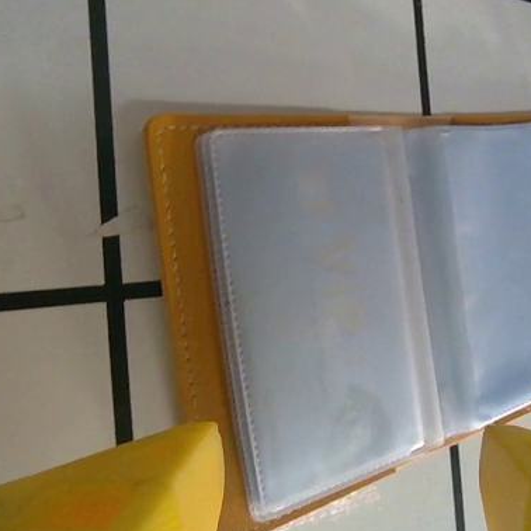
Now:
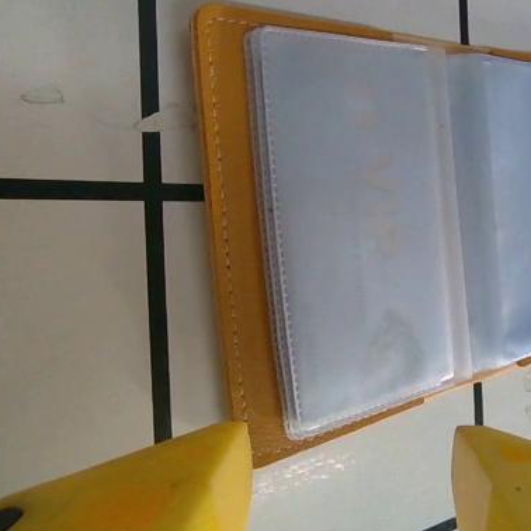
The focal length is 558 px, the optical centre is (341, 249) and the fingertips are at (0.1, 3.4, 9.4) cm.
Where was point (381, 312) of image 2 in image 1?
[345, 389]
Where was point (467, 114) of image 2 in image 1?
[426, 186]
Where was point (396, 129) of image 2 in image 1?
[353, 210]
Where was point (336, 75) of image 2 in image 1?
[288, 166]
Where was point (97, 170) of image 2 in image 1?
[58, 278]
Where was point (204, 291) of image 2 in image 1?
[167, 383]
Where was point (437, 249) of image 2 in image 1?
[401, 321]
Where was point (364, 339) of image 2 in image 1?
[328, 417]
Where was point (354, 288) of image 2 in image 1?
[316, 369]
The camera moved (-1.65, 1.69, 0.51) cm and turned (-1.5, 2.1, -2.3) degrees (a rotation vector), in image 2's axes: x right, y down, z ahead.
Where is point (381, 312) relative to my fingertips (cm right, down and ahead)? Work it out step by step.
Match in image 1: (345, 389)
Lens distortion: small
Without the rotation = (345, 389) rotated by (1.5, -2.1, 2.3) degrees = (319, 373)
Disparity in x = 319 - 381 = -62 px
Pixels from centre = 319 - 341 = -22 px
Depth = (focal length · move right - pixels from centre · move ahead) / disparity = (558 · (-1.65) - (-22) · 0.51) / (-62) = (-920.7 - (-11.22)) / (-62) = -909.48 / (-62) = 14.7 cm
Right of the camera = (x - centre x) · depth / focal length = (381 - 341) · 14.7 / 558 = 1.1 cm
Down from the camera = (y - centre y) · depth / focal length = (312 - 249) · 14.7 / 558 = 1.7 cm
From the fingertips = (right, down, depth) - fingertips = (1.1, 1.7, 14.7) - (0.1, 3.4, 9.4) = (1.0, -1.7, 5.3) cm
If I closed now, would that point be between the fingertips? no
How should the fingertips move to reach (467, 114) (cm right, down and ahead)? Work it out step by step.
Match in image 1: (426, 186)
Lens distortion: small
Without the rotation = (426, 186) rotated by (1.5, -2.1, 2.3) degrees = (408, 175)
Disparity in y = 175 - 114 = 61 px
Pixels from centre = 175 - 249 = -74 px
Depth = (focal length · move down - pixels from centre · move ahead) / disparity = (558 · 1.69 - (-74) · 0.51) / 61 = (943.02 - (-37.74)) / 61 = 980.76 / 61 = 16.1 cm
Right of the camera = (x - centre x) · depth / focal length = (467 - 341) · 16.1 / 558 = 3.6 cm
Down from the camera = (y - centre y) · depth / focal length = (114 - 249) · 16.1 / 558 = -3.9 cm
From the fingertips = (right, down, depth) - fingertips = (3.6, -3.9, 16.1) - (0.1, 3.4, 9.4) = (3.5, -7.3, 6.7) cm
If I closed now, would that point be between the fingertips? no
